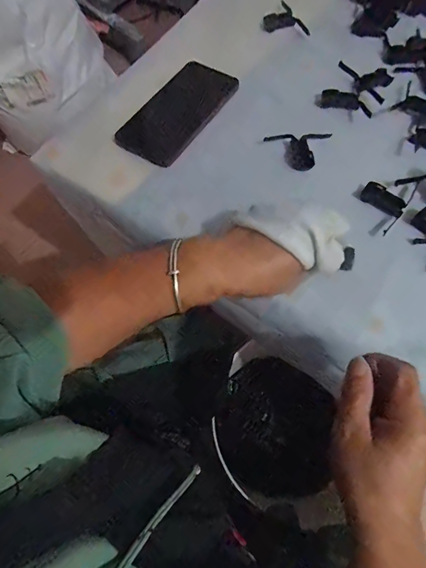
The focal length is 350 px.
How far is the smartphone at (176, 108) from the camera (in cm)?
42.9
